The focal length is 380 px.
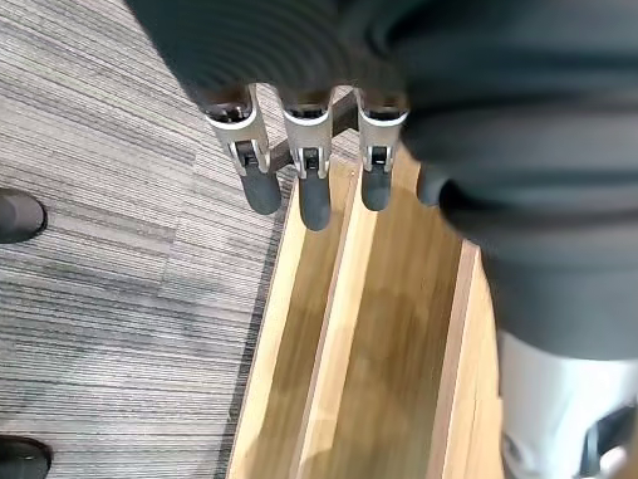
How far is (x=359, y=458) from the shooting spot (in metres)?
0.356

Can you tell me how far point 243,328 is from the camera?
1.991 ft

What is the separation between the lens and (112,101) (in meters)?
0.551

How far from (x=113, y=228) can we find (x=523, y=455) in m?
0.565

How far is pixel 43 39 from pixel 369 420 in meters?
0.604

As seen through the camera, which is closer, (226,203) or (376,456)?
(376,456)

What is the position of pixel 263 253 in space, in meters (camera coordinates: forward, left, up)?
(0.634, 0.091, -0.023)

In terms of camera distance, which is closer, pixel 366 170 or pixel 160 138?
pixel 366 170

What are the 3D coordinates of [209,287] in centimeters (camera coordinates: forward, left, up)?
(58.8, 16.5, -7.3)

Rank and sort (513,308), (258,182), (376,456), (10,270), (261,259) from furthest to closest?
(261,259), (10,270), (376,456), (258,182), (513,308)

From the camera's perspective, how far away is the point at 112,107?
1.805 ft

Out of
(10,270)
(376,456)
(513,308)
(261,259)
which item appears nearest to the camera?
(513,308)

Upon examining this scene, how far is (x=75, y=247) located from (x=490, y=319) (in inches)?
20.08

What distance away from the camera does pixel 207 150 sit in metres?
0.604

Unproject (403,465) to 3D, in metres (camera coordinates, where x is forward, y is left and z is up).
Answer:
(0.374, -0.089, -0.236)

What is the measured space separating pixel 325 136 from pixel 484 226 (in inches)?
3.74

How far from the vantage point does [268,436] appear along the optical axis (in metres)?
0.497

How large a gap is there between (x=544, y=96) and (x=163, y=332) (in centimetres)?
58.5

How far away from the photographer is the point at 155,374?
54.3cm

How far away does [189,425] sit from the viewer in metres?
0.556

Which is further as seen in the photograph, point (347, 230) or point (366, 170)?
point (347, 230)

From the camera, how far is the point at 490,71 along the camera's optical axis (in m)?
0.049

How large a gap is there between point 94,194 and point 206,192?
0.141 meters
